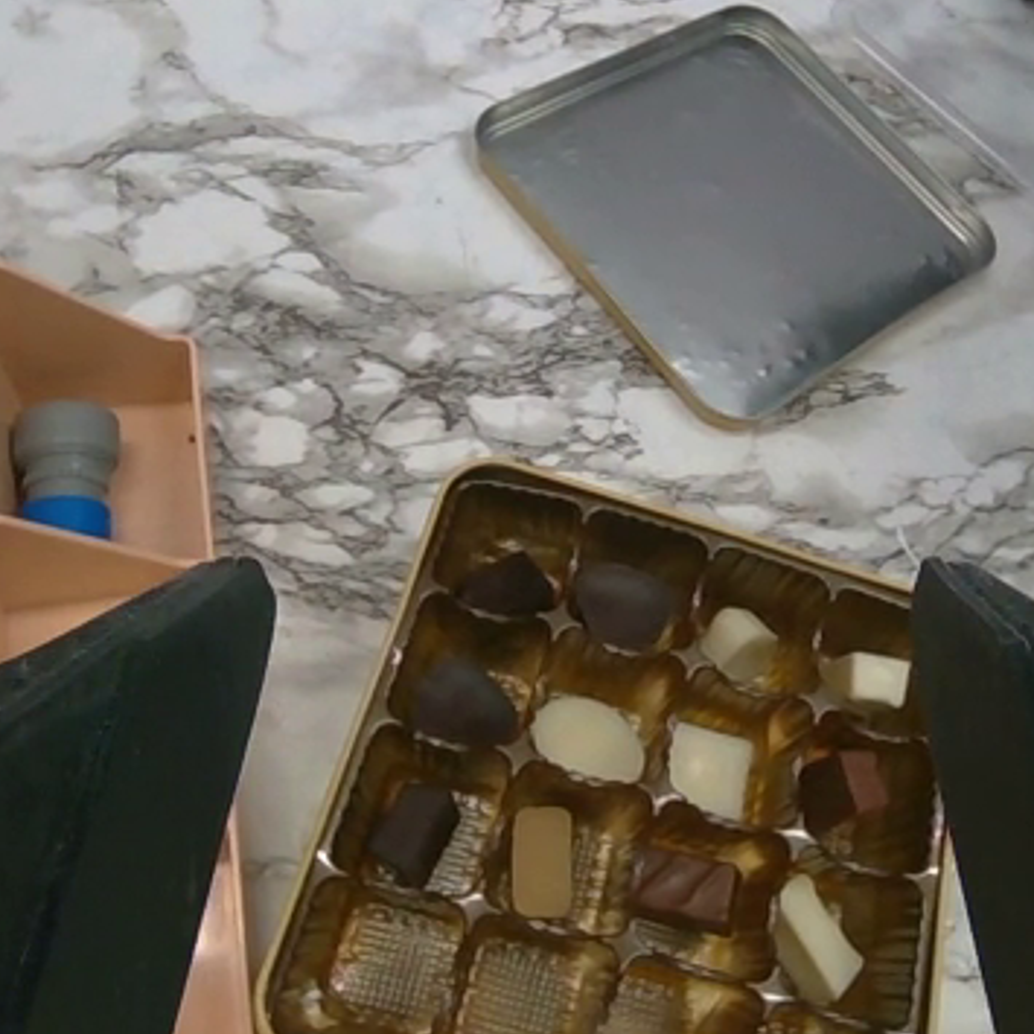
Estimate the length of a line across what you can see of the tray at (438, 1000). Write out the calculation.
Actual size ≈ 17.7 cm
Edges: (351, 752), (936, 931)
Size in the image = sqrt((936 - 351)^2 + (931 - 752)^2) = 612 px
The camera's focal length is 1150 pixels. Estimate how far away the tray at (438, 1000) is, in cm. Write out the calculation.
Distance = focal length * actual size / size in the image = 1150 * 17.7 / 612 = 33.3 cm
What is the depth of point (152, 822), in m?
0.11
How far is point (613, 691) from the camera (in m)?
0.37
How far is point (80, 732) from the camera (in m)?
0.10
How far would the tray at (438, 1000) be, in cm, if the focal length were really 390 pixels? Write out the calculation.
Distance = focal length * actual size / size in the image = 390 * 17.7 / 612 = 11.3 cm
